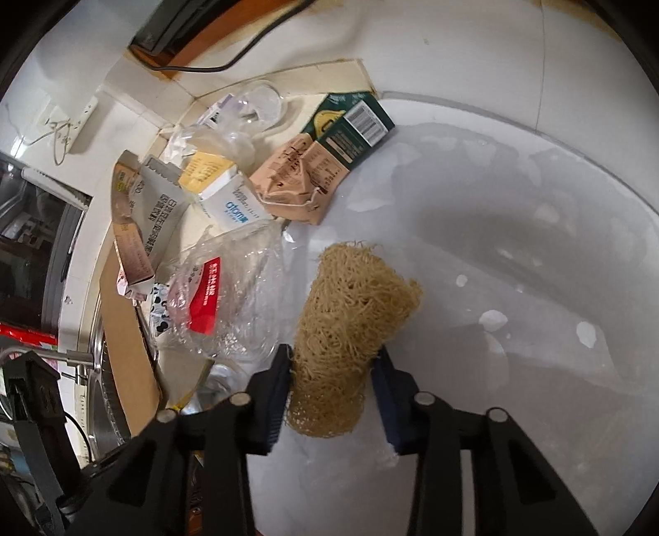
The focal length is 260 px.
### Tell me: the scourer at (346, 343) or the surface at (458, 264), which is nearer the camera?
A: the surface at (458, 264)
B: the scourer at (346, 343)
B

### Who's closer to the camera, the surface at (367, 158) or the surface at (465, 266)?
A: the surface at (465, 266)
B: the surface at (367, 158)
A

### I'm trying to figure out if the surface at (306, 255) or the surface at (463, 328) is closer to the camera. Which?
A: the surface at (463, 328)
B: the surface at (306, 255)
A

